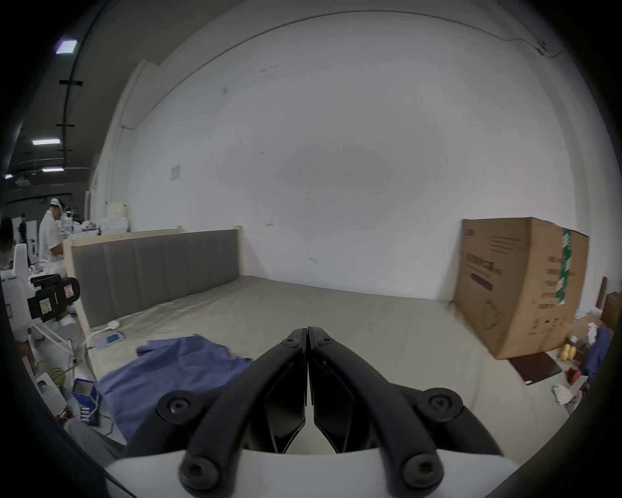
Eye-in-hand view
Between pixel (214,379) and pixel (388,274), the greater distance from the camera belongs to pixel (388,274).
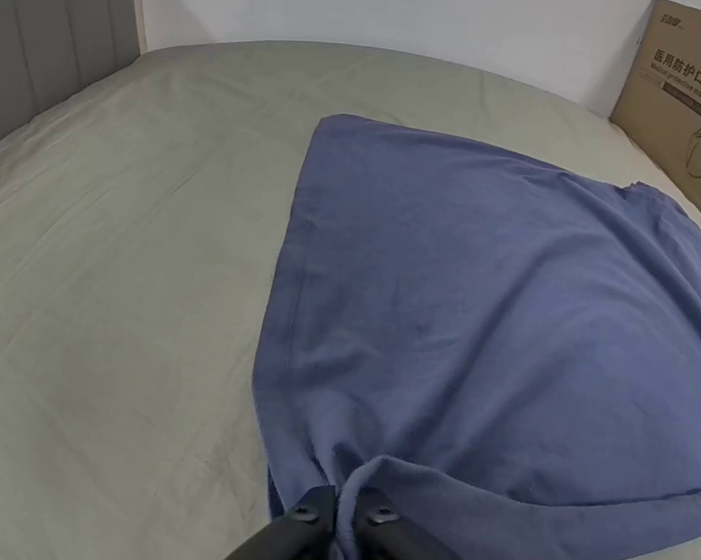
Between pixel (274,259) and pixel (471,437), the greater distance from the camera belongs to pixel (274,259).
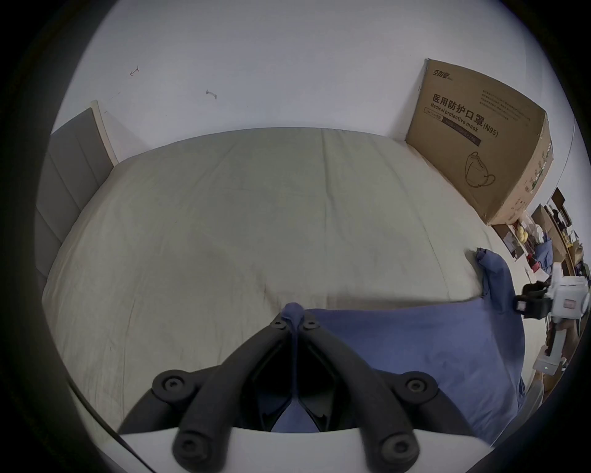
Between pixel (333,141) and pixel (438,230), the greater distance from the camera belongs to pixel (333,141).
